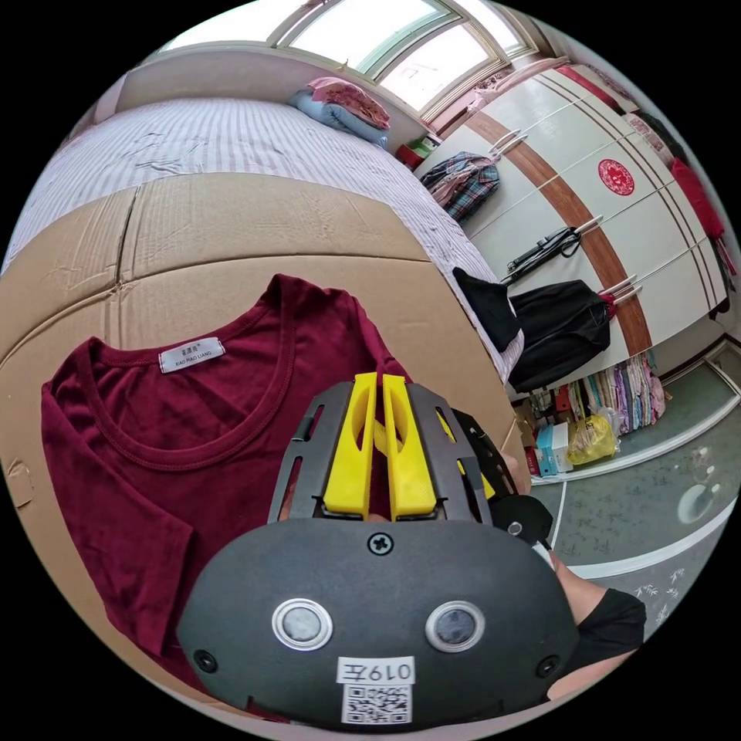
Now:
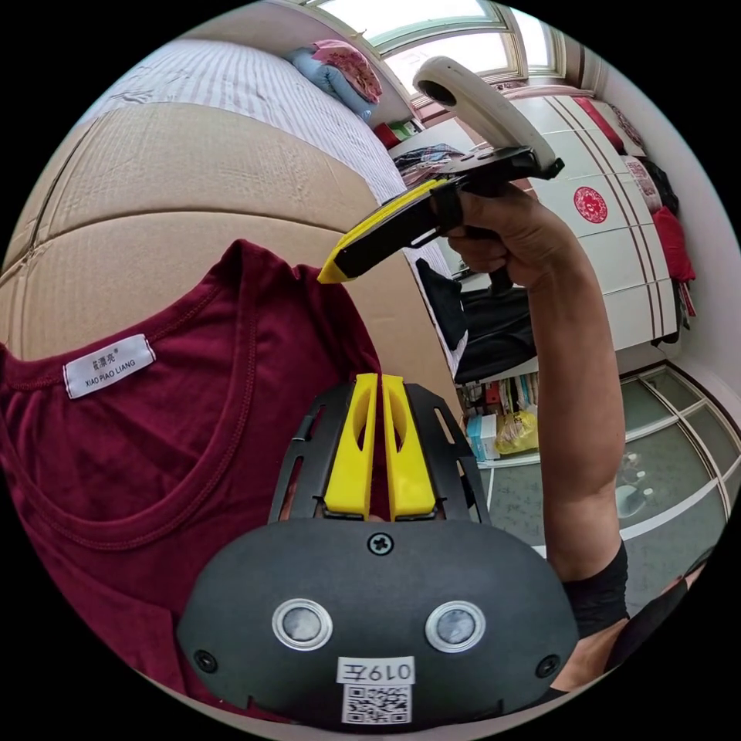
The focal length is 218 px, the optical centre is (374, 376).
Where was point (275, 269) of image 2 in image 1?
[308, 292]
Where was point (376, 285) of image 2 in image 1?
[406, 295]
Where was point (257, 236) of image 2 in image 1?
[293, 270]
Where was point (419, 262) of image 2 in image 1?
[456, 270]
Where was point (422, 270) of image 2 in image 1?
[460, 278]
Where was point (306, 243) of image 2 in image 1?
[335, 270]
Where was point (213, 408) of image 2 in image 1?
[262, 385]
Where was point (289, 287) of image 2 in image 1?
[320, 304]
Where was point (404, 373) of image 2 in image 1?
[438, 370]
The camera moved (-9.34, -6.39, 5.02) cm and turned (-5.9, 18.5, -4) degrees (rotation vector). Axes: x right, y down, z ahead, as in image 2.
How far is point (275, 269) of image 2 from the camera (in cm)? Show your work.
Same point in image 1: (308, 292)
Lens distortion: too large to triangulate
Depth: about 25.9 cm
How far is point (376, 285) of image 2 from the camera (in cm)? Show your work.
Same point in image 1: (406, 295)
Lens distortion: small
Corrected for the turn = (406, 295) rotated by (5.9, -18.5, 4) degrees = (342, 268)
Parallax in x = 342 - 376 = -34 px
Pixels from centre = 342 - 374 = -32 px
Depth = (focal length * move right - pixels from centre * move ahead) / parallax = (218 * (-9.34) - (-32) * 5.02) / (-34) = (-2036.12 - (-160.64)) / (-34) = -1875.48 / (-34) = 55.2 cm
